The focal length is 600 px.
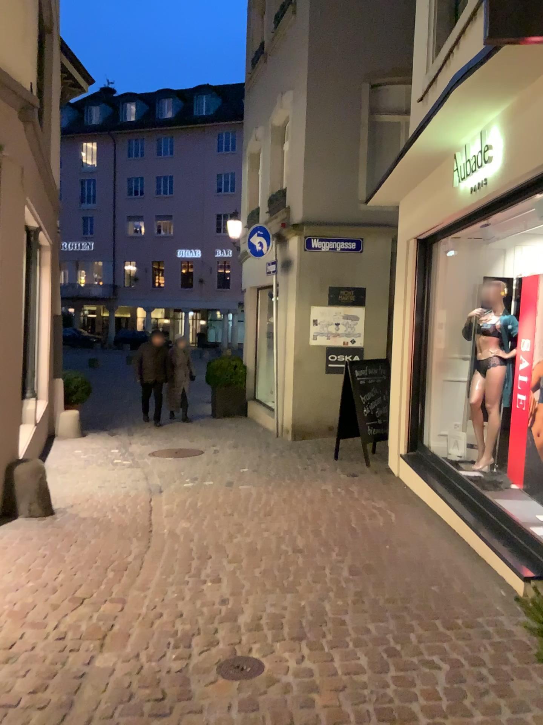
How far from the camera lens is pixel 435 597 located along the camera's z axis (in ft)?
10.8

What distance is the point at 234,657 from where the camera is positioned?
2.67 m

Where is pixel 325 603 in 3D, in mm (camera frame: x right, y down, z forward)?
(294, 1331, 3232)

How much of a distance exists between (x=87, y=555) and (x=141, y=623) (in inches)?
42.8

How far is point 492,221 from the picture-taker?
472 centimetres

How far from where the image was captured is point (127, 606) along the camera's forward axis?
319cm

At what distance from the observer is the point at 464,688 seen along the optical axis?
2.41 metres

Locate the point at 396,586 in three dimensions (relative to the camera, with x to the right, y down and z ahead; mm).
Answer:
(720, 1327, 3457)

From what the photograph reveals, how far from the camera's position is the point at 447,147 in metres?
4.36

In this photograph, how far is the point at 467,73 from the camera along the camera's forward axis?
10.2 feet

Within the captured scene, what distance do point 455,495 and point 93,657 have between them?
329 centimetres

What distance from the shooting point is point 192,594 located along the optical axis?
3.36m

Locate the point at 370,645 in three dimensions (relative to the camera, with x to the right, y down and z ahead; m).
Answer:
(0.46, 1.33, 2.75)

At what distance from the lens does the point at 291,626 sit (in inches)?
117
